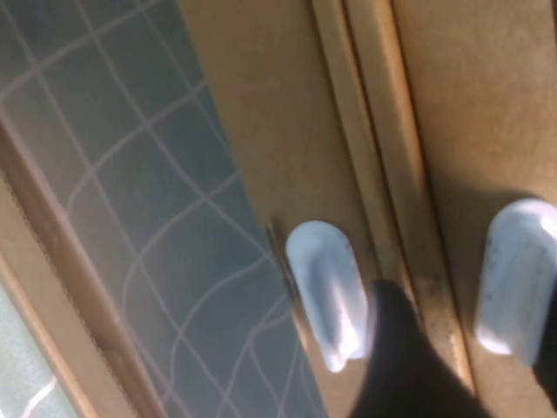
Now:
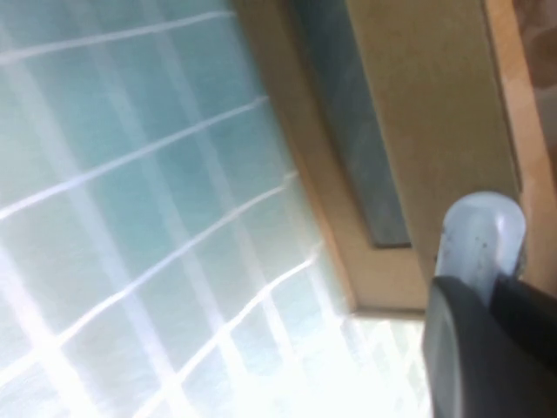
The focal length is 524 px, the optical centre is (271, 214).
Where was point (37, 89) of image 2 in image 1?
out of view
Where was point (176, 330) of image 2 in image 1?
out of view
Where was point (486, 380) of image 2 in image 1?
on the gripper
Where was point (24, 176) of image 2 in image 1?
out of view
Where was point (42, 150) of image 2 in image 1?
out of view
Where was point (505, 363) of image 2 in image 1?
on the gripper
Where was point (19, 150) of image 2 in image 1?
out of view
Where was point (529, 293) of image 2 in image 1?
on the gripper
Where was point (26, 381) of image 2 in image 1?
out of view
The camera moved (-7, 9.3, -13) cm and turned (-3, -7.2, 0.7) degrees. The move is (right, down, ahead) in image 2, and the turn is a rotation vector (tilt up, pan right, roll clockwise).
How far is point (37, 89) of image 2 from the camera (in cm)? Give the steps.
Match in image 1: out of view, so can't triangulate
Estimated depth ≈ 15.1 cm
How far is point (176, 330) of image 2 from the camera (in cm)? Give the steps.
Match in image 1: out of view, so can't triangulate
Estimated depth ≈ 18.0 cm
